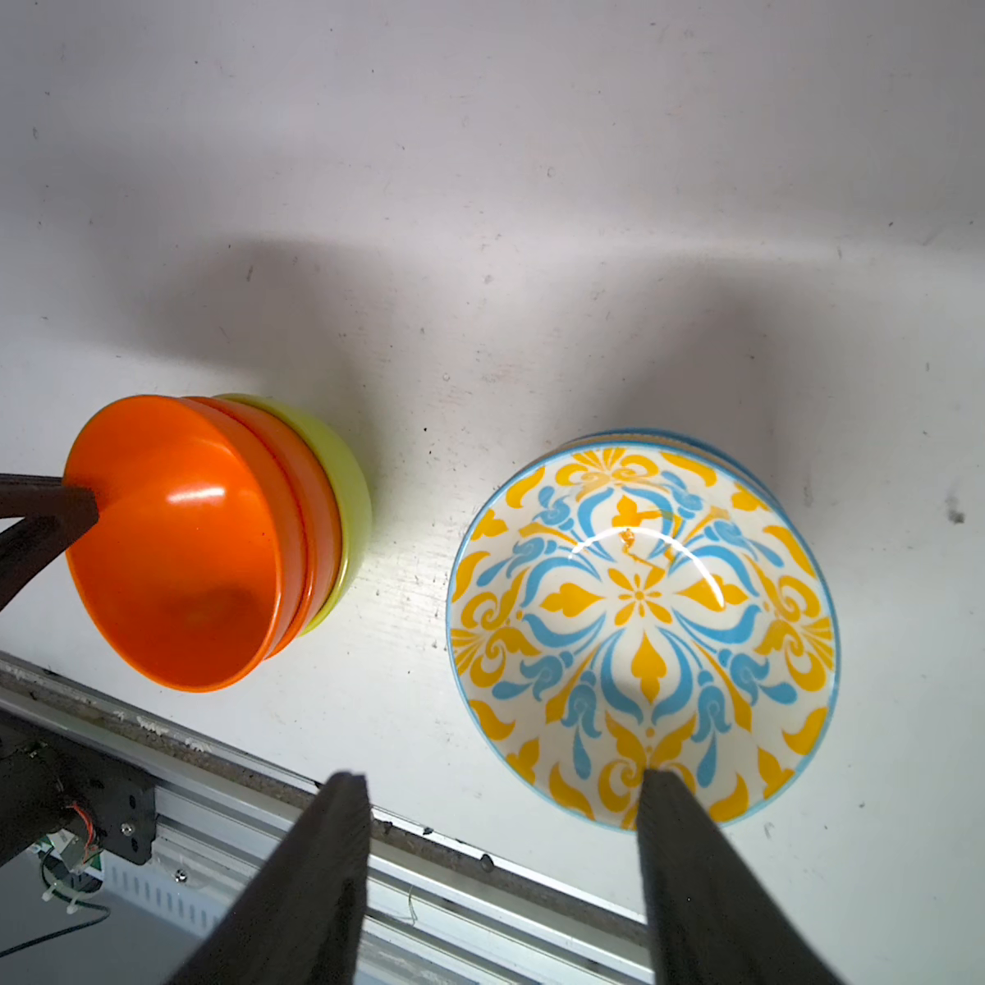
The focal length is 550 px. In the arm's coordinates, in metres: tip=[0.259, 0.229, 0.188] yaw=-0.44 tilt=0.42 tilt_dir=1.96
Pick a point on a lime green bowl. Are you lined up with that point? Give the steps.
Lime green bowl: at (348, 477)
Where the gripper would land: (608, 565)
Gap right in the picture ≈ -0.128 m
Gap up in the picture ≈ 0.021 m
Picture right, in the arm's axes = (cos(yaw), sin(yaw)) = (cos(-0.44), sin(-0.44)) = (0.905, -0.426)
Picture up, in the arm's axes = (-sin(yaw), cos(yaw)) = (0.426, 0.905)
Move = gap right × picture right + gap up × picture up = -0.128 × (0.905, -0.426) + 0.021 × (0.426, 0.905) = (-0.107, 0.074) m
Target = tip + move = (0.259, 0.229) + (-0.107, 0.074) = (0.152, 0.303) m
Length of the move = √((-0.107)² + 0.074²) = 0.130 m
Lined up (within 0.02 m)? 0.130 ≥ 0.02, so no
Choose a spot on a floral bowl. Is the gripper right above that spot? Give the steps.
Floral bowl: at (640, 623)
Where the gripper would land: (608, 565)
Gap right in the picture ≈ 0.013 m
Gap up in the picture ≈ -0.021 m
Picture right, in the arm's axes = (cos(yaw), sin(yaw)) = (cos(-0.44), sin(-0.44)) = (0.905, -0.426)
Picture up, in the arm's axes = (-sin(yaw), cos(yaw)) = (0.426, 0.905)
Move = gap right × picture right + gap up × picture up = 0.013 × (0.905, -0.426) + (-0.021) × (0.426, 0.905) = (0.003, -0.025) m
Target = tip + move = (0.259, 0.229) + (0.003, -0.025) = (0.262, 0.204) m
Length of the move = √(0.003² + (-0.025)²) = 0.025 m
Lined up (within 0.02 m)? 0.025 ≥ 0.02, so no
